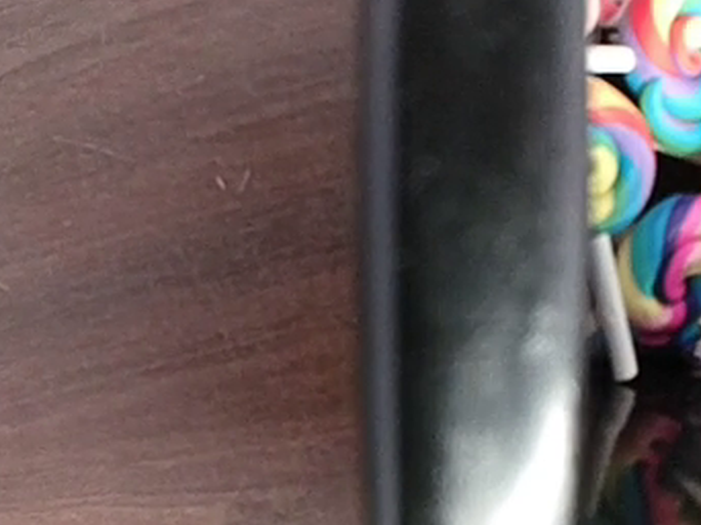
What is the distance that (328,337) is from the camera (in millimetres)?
168

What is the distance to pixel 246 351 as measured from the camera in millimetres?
169

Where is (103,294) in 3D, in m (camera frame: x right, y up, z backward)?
(-0.065, -0.007, -0.173)

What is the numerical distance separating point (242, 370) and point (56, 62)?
0.10 metres

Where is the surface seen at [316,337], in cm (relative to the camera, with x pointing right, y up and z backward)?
(-0.8, -1.8, -16.8)

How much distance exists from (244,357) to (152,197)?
0.156ft

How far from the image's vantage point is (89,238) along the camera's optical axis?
17.5 cm

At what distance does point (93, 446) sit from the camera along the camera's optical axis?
0.17 m

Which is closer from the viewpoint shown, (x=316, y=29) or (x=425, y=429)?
(x=425, y=429)

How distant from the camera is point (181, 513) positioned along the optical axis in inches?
6.63

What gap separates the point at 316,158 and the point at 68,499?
112 millimetres

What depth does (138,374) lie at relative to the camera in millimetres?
171

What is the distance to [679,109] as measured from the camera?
0.09 metres

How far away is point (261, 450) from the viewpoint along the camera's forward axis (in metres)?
0.17

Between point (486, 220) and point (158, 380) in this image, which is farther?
point (158, 380)

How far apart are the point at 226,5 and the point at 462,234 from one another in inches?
6.42

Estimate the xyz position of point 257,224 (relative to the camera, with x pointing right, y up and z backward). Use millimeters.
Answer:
(-23, 10, -171)

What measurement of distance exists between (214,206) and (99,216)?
3.2 centimetres

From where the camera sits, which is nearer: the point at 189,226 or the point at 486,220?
the point at 486,220

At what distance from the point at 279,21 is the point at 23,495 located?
0.14 m

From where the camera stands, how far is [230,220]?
6.76 inches
